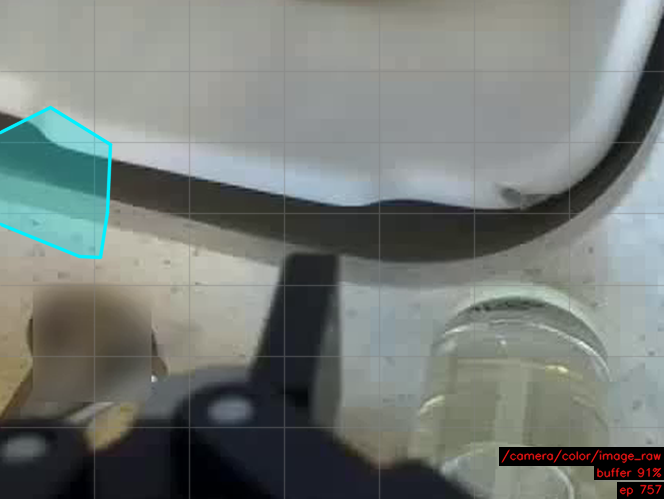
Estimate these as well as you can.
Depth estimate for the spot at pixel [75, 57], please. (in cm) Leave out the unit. 46.9
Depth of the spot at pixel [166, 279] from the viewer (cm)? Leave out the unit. 44.9
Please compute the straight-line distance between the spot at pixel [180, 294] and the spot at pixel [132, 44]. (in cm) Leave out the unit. 11.0
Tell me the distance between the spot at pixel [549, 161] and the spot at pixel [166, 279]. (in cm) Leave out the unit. 15.3
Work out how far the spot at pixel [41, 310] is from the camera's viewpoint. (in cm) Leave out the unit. 47.0
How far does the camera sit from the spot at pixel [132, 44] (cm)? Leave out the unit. 48.1
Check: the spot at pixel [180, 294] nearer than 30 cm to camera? No.
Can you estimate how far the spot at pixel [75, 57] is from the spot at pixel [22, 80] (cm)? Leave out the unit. 2.6
